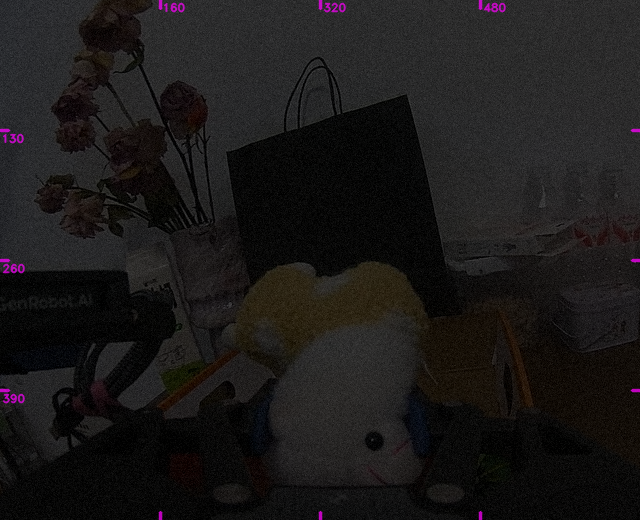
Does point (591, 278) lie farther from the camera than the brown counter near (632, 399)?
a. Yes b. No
a
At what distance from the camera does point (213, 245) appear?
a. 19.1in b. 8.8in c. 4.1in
a
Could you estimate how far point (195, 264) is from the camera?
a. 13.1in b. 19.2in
b
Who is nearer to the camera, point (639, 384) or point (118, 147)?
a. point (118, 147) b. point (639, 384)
b
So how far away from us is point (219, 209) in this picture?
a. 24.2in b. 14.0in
a
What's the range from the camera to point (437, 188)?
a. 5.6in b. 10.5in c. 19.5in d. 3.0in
c
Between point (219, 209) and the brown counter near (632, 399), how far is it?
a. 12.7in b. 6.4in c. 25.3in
c
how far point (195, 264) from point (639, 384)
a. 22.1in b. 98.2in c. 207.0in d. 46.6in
a
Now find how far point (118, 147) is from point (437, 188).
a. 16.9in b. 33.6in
a
